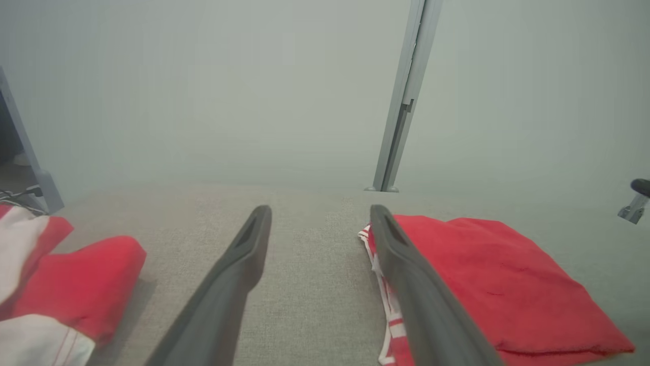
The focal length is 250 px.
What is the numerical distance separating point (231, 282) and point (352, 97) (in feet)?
2.05

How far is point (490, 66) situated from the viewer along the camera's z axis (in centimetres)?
60.9

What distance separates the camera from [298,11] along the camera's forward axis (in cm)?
52.9

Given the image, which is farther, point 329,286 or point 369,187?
point 369,187

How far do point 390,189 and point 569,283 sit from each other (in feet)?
1.82

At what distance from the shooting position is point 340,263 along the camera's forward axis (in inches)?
10.53

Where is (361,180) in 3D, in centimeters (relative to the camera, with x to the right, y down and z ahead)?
(10.7, -4.5, 73.5)

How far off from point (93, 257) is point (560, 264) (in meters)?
0.49

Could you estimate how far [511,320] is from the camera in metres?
0.19

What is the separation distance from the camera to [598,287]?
0.27m

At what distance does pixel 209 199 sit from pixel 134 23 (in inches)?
18.23

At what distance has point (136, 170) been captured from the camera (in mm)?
658

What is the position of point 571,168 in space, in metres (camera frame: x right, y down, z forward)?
(0.763, -0.084, 0.740)

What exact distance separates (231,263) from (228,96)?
61.8cm

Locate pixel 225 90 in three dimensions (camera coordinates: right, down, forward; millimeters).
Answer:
(-237, -250, 587)

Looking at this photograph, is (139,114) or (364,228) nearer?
(364,228)

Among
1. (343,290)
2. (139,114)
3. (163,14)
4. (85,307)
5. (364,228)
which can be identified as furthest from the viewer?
(139,114)

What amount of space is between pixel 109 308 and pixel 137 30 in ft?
2.02

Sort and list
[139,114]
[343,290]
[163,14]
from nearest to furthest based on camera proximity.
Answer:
[343,290]
[163,14]
[139,114]

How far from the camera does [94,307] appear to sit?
5.95 inches

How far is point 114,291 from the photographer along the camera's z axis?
0.17 metres

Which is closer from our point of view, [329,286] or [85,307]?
[85,307]

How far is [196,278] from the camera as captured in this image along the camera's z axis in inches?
9.07
